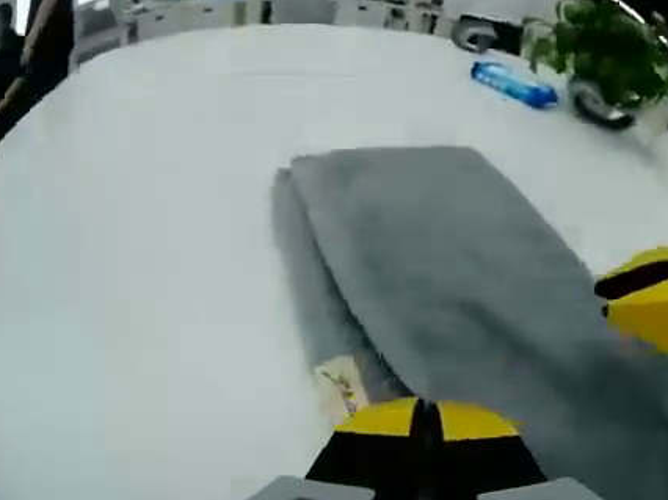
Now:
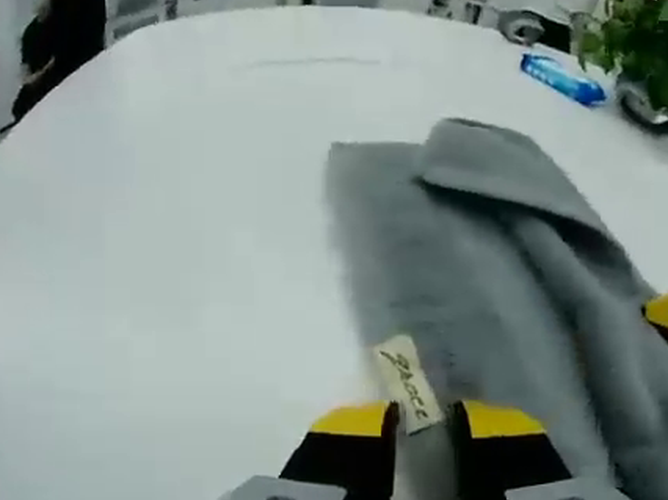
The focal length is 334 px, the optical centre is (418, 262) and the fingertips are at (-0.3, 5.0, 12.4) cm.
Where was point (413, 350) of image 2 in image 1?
[353, 369]
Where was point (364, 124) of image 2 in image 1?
[317, 138]
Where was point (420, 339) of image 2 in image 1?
[362, 358]
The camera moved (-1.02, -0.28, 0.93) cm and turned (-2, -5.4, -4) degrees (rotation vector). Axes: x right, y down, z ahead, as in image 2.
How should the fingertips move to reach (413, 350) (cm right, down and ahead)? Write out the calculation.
Match in image 1: (353, 369)
Lens distortion: too large to triangulate
Depth by eye ≈ 13.2 cm
Right of the camera = (x − centre x) × depth ÷ focal length = (413 − 418) × 13.2 ÷ 334 = -0.2 cm
Down from the camera = (y − centre y) × depth ÷ focal length = (350 − 262) × 13.2 ÷ 334 = 3.5 cm
From the fingertips = (right, down, depth) − fingertips = (-0.2, 3.5, 13.2) − (-0.3, 5.0, 12.4) = (0.1, -1.5, 0.8) cm
Is that point where the fingertips would close? maybe
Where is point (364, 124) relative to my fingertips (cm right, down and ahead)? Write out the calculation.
Match in image 1: (317, 138)
Lens distortion: too large to triangulate
Depth by eye ≈ 26.0 cm
Right of the camera ≈ -4.5 cm
Down from the camera ≈ -11.6 cm
From the fingertips = (right, down, depth) − fingertips = (-4.5, -11.6, 26.0) − (-0.3, 5.0, 12.4) = (-4.2, -16.6, 13.6) cm
Is that point where the fingertips would close? no
